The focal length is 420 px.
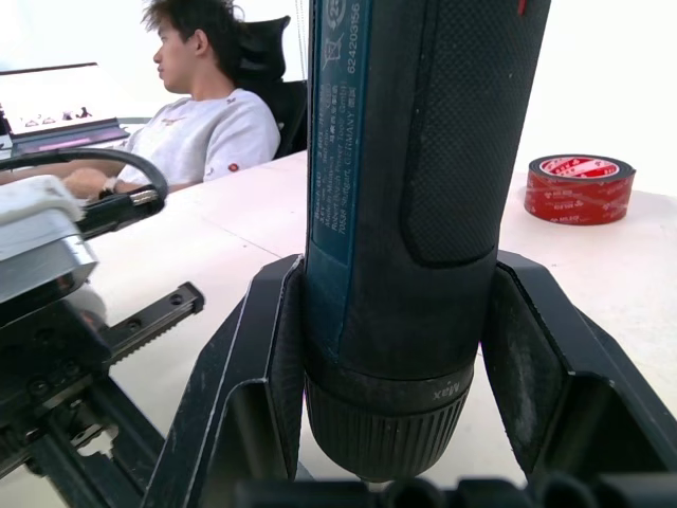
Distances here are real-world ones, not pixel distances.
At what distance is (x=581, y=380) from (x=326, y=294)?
1.61 inches

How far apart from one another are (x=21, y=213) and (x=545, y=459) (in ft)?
0.479

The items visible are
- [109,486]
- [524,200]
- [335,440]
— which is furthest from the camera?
[524,200]

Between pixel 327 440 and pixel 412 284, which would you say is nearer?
pixel 412 284

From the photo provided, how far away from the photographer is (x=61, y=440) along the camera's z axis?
5.18 inches

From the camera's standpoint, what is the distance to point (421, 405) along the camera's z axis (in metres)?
0.078

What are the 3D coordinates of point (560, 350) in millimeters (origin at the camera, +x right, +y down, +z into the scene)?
(32, 15, 60)

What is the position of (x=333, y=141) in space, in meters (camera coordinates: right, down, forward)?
(-0.001, -0.017, 0.064)

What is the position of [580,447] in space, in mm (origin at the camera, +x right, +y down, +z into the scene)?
(35, 29, 61)

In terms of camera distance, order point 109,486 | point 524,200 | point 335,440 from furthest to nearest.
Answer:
point 524,200, point 109,486, point 335,440

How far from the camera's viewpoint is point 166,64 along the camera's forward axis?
100.1 cm

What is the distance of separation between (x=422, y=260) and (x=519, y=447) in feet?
0.116

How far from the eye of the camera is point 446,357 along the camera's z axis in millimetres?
75

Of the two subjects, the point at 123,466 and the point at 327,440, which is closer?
the point at 327,440

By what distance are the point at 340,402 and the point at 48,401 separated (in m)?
0.110

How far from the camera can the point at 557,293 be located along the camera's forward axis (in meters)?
0.070

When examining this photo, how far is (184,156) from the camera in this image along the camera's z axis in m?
0.940

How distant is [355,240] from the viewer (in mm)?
67

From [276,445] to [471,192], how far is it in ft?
0.160

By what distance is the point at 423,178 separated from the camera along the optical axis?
0.062 m

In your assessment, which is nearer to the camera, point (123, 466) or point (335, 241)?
point (335, 241)

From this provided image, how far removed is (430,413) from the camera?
0.079m

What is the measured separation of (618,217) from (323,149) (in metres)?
0.480
